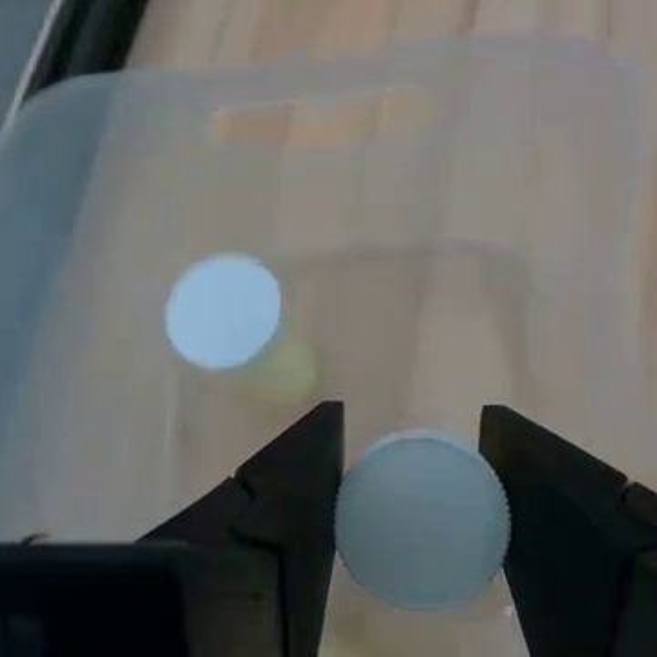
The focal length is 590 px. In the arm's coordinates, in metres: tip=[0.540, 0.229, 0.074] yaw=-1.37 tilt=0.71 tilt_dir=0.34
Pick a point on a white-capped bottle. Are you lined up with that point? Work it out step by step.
White-capped bottle: at (418, 521)
Going straight down, the gripper lands at: (423, 436)
Error right in the picture ≈ 0.000 m
Error up in the picture ≈ -0.016 m
Picture right, in the arm's axes = (cos(yaw), sin(yaw)) = (cos(-1.37), sin(-1.37)) = (0.199, -0.980)
Picture up, in the arm's axes = (-sin(yaw), cos(yaw)) = (0.980, 0.199)
Move = error right × picture right + error up × picture up = 0.000 × (0.199, -0.980) + (-0.016) × (0.980, 0.199) = (-0.016, -0.003) m
Target = tip + move = (0.540, 0.229) + (-0.016, -0.003) = (0.524, 0.226) m
Length of the move = √((-0.016)² + (-0.003)²) = 0.016 m
Lined up (within 0.02 m)? 0.016 < 0.02, so yes
